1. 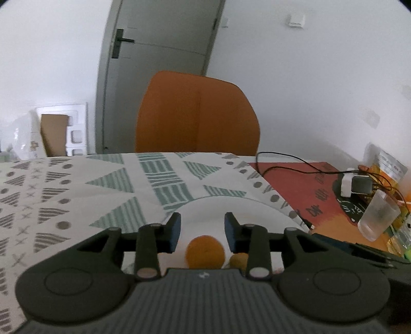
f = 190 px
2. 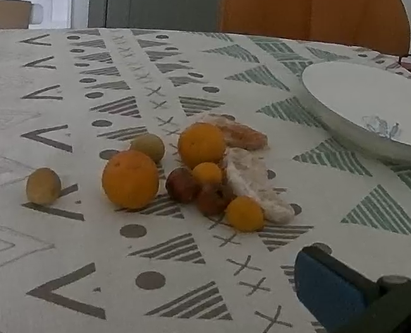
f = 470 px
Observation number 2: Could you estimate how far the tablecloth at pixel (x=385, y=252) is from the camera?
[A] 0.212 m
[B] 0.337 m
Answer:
B
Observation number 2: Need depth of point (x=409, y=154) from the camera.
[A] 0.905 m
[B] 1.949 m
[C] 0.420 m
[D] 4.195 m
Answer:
C
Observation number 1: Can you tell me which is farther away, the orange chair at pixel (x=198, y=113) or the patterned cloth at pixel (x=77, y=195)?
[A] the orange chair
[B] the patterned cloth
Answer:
A
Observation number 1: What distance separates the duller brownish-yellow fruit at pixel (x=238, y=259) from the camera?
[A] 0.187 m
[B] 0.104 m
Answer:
A
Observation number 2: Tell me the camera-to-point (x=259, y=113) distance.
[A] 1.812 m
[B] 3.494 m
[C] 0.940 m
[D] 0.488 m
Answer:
D
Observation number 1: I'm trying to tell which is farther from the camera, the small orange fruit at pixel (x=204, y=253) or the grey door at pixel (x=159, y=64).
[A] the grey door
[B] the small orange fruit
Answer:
A
